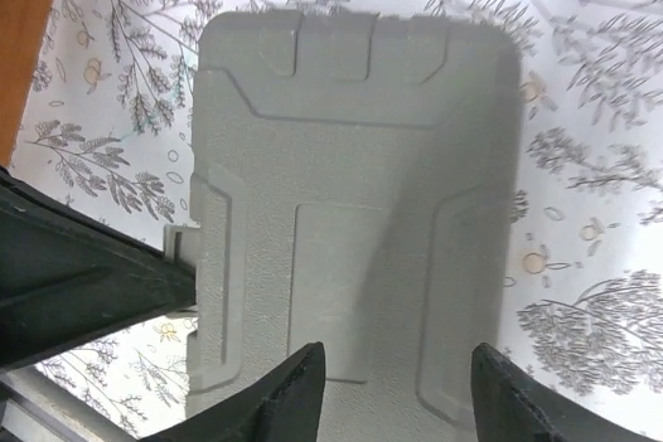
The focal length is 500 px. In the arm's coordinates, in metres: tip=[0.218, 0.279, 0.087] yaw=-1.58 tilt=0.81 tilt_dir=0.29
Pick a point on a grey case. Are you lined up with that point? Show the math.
Grey case: pixel (357, 134)
Going straight down, the gripper lands at: (423, 336)
Gap right in the image ≈ -0.024 m
Gap up in the image ≈ 0.072 m
Image right, in the arm's axes = (cos(yaw), sin(yaw)) = (cos(-1.58), sin(-1.58)) = (-0.009, -1.000)
Image up, in the arm's axes = (-sin(yaw), cos(yaw)) = (1.000, -0.009)
Move = gap right · image right + gap up · image up = -0.024 · (-0.009, -1.000) + 0.072 · (1.000, -0.009) = (0.072, 0.023) m
Goal = tip + move = (0.218, 0.279) + (0.072, 0.023) = (0.290, 0.302) m
Length of the move = √(0.072² + 0.023²) = 0.076 m
Lined up (within 0.02 m)? 0.076 ≥ 0.02, so no
